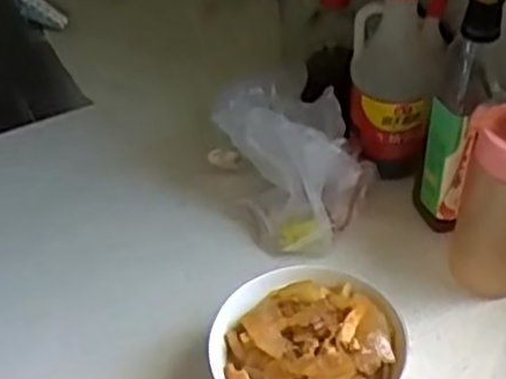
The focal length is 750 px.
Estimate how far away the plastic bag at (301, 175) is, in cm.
71.6
